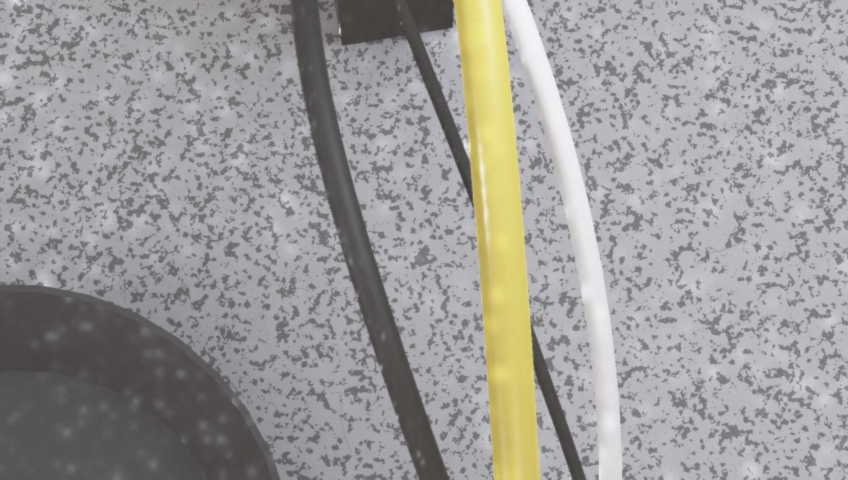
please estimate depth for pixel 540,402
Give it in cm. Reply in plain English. Close to 93.1 centimeters.
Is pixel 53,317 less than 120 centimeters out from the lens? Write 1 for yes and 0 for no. 1
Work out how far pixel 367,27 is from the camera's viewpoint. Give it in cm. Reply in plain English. Approximately 96.0 centimeters.
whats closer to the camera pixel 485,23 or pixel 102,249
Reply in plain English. It's pixel 485,23.
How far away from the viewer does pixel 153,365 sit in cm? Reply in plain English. Somewhere near 90.7 centimeters.
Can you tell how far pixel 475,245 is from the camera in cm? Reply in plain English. 95.1 centimeters.
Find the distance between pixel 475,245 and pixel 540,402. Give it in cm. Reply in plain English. It's about 7.5 centimeters.
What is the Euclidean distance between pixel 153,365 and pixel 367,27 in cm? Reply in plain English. About 17.8 centimeters, straight-line.
